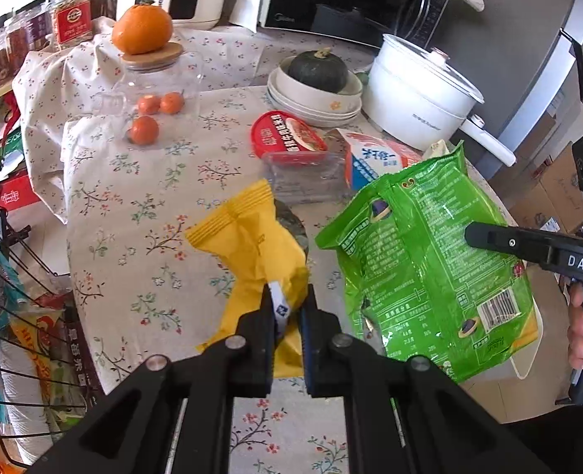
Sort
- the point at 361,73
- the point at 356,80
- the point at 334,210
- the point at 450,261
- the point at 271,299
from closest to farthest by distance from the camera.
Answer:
the point at 271,299
the point at 450,261
the point at 334,210
the point at 356,80
the point at 361,73

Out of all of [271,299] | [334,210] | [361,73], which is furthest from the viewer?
[361,73]

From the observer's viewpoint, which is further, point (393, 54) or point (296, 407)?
point (393, 54)

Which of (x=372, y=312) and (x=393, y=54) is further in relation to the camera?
(x=393, y=54)

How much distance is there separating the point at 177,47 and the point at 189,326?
329 mm

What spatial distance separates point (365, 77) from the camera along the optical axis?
42.6 centimetres

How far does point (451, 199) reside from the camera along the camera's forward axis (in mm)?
159

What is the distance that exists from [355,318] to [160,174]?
10.58 inches

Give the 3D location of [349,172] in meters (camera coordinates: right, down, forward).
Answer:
(0.065, -0.072, 0.274)

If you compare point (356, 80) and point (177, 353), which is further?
point (356, 80)

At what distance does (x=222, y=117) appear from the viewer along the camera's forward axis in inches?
14.36

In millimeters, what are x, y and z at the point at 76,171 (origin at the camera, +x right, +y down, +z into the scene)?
(-290, -86, 245)

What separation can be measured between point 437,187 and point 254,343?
16.4 centimetres

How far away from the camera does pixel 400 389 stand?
6.5 cm

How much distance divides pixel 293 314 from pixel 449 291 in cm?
12.9

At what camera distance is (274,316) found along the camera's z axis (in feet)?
0.319

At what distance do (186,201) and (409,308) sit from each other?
0.248 metres

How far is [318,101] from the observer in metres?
0.353

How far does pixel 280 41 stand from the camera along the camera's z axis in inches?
16.38

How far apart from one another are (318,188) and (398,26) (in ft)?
1.692

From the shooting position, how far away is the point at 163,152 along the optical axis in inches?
11.72

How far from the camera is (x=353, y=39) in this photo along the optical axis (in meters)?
0.434

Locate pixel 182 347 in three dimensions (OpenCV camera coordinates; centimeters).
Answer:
(-9.4, 9.6, 19.2)
